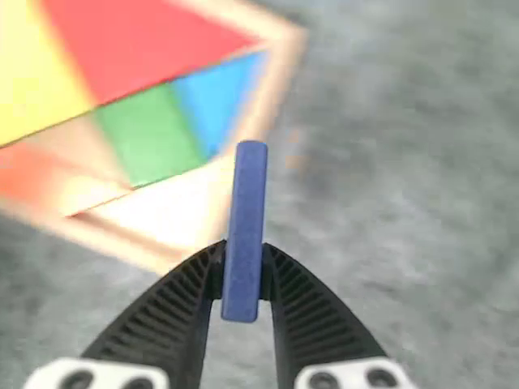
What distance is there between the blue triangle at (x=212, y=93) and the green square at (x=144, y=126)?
approx 3.1 centimeters
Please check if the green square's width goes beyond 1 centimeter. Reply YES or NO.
YES
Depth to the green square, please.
Roughly 15.2 centimeters.
